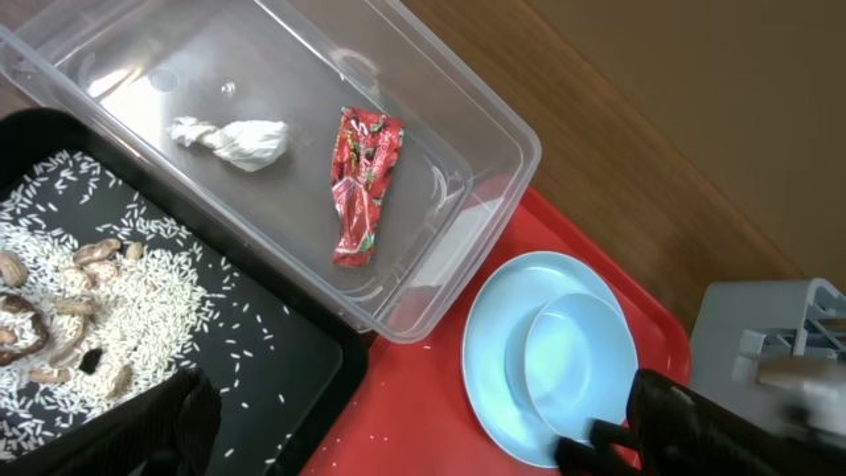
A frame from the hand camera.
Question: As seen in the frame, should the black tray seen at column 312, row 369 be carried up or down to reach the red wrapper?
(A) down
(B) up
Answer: (B) up

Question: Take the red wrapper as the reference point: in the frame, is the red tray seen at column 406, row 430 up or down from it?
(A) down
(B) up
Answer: (A) down

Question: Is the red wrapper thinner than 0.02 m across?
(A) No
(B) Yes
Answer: (A) No

